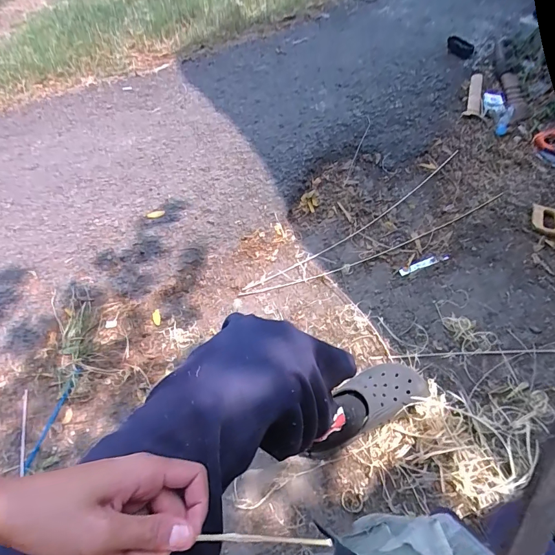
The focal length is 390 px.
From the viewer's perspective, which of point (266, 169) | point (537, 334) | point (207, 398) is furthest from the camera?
point (266, 169)

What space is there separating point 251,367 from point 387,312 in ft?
2.467

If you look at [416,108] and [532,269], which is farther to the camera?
[416,108]

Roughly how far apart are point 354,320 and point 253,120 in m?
0.867

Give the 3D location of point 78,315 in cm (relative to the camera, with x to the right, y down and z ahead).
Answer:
(-53.2, 10.1, 104.3)

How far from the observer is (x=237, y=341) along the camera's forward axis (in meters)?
0.365

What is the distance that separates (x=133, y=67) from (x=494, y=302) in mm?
2074

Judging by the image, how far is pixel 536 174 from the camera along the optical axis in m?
1.274

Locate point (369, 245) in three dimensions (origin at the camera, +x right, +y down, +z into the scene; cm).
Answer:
(27.5, -9.6, 117.0)

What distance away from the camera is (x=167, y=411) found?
356 millimetres

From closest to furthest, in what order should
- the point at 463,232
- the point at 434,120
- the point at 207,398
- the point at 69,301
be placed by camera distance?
1. the point at 207,398
2. the point at 69,301
3. the point at 463,232
4. the point at 434,120

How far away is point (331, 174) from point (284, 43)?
93.7cm

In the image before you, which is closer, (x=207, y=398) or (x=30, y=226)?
(x=207, y=398)

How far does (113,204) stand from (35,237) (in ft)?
0.825

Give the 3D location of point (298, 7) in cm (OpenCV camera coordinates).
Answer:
(11.5, -147.6, 213.2)

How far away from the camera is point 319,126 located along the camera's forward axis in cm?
141.3

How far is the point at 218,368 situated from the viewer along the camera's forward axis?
1.144 feet

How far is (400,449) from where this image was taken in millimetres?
785

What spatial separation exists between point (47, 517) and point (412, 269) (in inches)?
40.42

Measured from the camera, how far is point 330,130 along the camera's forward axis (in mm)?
1405

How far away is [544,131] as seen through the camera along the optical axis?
136.1 centimetres

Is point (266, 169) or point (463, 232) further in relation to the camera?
point (266, 169)

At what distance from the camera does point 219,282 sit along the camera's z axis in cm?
111.7
